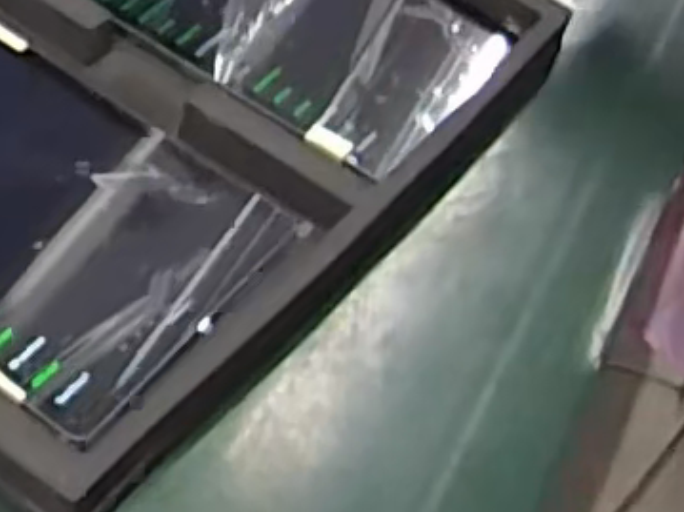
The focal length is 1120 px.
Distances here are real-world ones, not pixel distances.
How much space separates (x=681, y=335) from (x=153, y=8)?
1.785 ft

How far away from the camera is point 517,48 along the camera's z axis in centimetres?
66.2

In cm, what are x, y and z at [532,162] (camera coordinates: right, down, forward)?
(10.3, -5.0, 63.2)

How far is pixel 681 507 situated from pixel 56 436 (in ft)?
3.696

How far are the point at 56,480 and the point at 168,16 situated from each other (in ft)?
1.014

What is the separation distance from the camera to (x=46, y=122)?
56.0cm

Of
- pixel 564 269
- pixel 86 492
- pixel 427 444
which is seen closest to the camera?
pixel 86 492

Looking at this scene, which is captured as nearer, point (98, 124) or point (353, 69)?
point (98, 124)

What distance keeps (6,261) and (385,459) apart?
19.6 cm

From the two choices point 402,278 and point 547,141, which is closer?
point 402,278

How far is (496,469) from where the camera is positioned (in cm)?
52.1

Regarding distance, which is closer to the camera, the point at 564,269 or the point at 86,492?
the point at 86,492

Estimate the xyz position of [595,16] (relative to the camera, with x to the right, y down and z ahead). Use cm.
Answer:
(16.2, -15.5, 75.9)

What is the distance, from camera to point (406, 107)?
616mm

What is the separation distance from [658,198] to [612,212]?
0.029m

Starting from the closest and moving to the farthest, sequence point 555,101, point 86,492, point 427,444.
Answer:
point 86,492
point 427,444
point 555,101

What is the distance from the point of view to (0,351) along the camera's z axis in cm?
46.8

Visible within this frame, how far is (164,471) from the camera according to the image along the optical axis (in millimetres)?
479

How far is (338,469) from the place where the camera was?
0.503m

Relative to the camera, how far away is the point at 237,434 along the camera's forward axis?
0.503 metres

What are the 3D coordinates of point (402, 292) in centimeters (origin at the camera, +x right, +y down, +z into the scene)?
(3.0, 1.8, 56.3)

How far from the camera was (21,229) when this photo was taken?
1.692 ft

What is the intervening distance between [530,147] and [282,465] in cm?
24.6
